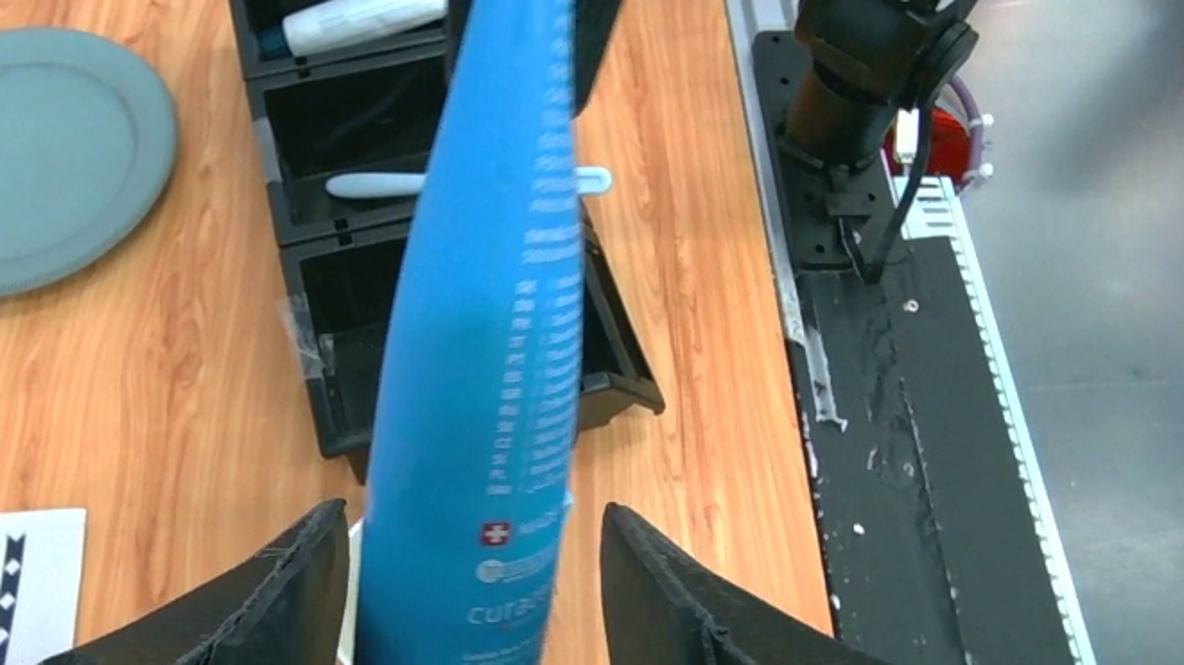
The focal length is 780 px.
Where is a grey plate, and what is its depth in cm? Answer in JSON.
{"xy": [4, 155], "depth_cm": 51.2}
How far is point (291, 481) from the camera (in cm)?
43.5
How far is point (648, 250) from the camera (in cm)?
49.5
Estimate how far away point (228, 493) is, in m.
0.432
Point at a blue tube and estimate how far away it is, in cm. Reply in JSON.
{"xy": [469, 472], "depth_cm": 9.0}
